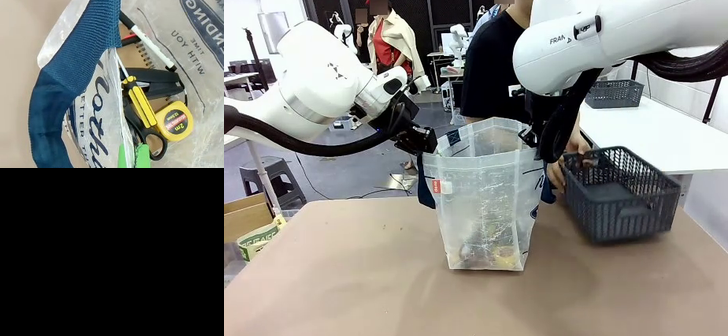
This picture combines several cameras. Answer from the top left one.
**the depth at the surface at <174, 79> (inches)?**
Measured from the camera, the surface at <174, 79> is 15.3 in away.

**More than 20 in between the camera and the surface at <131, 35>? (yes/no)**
no

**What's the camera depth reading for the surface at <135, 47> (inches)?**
From the lens, the surface at <135, 47> is about 15.4 in away.

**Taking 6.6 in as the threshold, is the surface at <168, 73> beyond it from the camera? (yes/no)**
yes

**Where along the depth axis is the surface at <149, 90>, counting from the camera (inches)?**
The surface at <149, 90> has a depth from the camera of 14.6 in.

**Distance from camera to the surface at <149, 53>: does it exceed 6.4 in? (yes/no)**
yes

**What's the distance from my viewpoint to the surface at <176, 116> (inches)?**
In camera coordinates, the surface at <176, 116> has a depth of 15.2 in.

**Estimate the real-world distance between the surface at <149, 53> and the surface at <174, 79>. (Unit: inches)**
Taking depth into account, the surface at <149, 53> and the surface at <174, 79> are 2.1 in apart.

